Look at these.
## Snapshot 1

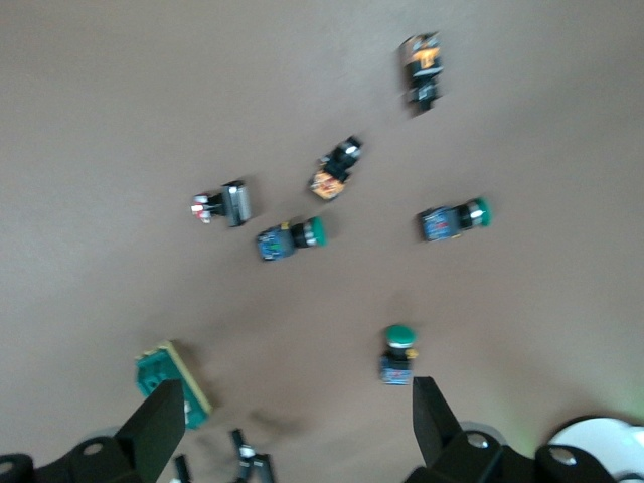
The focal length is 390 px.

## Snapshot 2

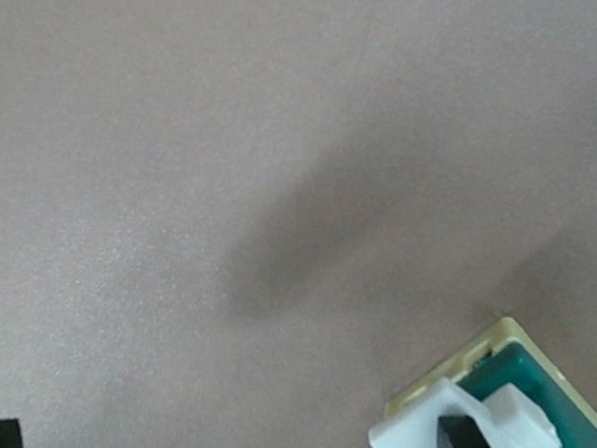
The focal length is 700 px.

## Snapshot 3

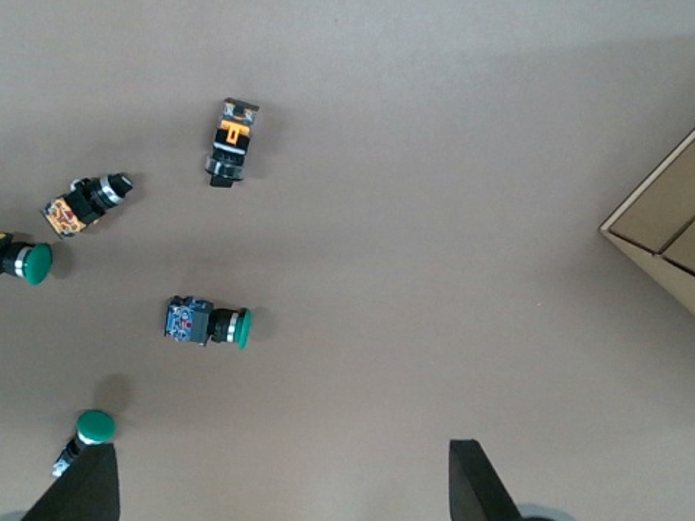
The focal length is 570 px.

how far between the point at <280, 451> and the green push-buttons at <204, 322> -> 7.2 inches
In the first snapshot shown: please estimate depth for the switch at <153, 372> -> 19.2 inches
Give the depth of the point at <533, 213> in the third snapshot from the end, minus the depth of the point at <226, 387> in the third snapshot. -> -3.4 inches
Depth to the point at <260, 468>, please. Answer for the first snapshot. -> 20.8 inches
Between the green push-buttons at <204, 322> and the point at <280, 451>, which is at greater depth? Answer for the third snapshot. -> the point at <280, 451>
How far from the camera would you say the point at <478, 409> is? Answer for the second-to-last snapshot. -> 6.1 inches
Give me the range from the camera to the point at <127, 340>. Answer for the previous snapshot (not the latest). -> 8.5 inches
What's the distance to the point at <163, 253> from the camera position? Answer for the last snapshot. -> 20.9 inches
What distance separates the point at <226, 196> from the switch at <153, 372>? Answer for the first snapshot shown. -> 9.6 inches
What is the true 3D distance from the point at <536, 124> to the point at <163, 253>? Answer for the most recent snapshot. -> 14.5 inches
